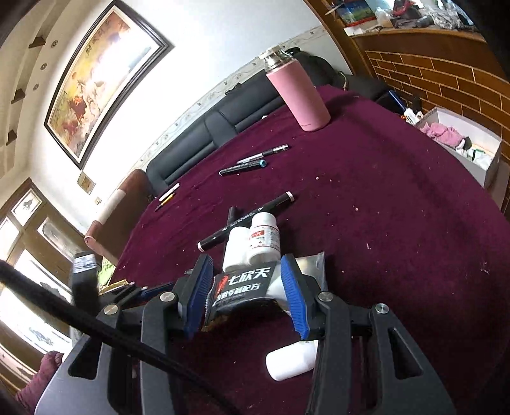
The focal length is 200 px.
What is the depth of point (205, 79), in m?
1.362
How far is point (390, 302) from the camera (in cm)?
10.2
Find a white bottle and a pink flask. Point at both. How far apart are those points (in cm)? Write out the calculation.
White bottle: pixel (264, 232), depth ≈ 19.2 cm
Pink flask: pixel (286, 74), depth ≈ 26.7 cm
Gap in the image plane ≈ 25.3 cm
Depth gap = 26.7 − 19.2 = 7.5 cm
Total distance = √(gap in the image plane² + depth gap²) = √(25.3² + 7.5²) = 26.4 cm
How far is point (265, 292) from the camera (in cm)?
13.8
